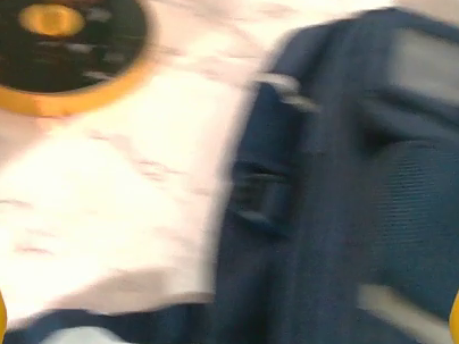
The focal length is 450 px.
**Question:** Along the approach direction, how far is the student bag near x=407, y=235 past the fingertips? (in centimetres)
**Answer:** Approximately 9.5 centimetres.

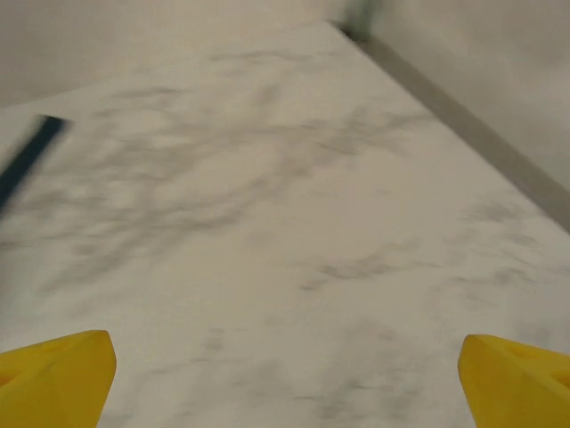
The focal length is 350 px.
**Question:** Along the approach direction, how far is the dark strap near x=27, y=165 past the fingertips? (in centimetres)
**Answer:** Approximately 25.1 centimetres.

